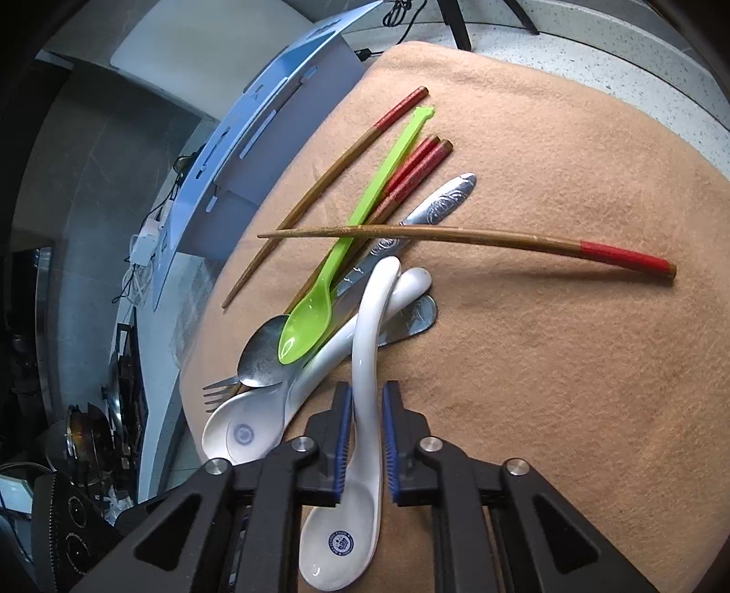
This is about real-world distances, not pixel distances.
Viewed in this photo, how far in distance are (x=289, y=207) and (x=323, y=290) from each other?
0.093 metres

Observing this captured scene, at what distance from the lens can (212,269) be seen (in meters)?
0.312

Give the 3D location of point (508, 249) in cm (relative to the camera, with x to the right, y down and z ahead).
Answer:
(6.0, -2.9, 10.7)

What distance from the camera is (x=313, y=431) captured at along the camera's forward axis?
9.1 cm

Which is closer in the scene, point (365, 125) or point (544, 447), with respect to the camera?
point (544, 447)

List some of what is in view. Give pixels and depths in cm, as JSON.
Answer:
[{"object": "metal knife handle", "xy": [438, 200], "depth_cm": 12.7}]

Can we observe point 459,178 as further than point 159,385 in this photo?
No

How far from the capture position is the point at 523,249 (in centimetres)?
9.3

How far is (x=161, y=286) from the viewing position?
0.208 metres

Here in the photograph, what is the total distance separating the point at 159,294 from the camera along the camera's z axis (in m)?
0.209

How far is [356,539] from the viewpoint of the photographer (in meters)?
0.109

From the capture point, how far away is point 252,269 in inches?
7.74

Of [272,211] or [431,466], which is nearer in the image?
[431,466]

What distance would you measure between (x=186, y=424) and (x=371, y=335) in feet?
1.642

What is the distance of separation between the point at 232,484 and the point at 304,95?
10.48 inches

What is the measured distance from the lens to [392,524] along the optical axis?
0.109 m

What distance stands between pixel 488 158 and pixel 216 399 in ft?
0.802

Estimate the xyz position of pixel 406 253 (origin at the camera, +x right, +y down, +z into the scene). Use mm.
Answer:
(19, -31, 134)
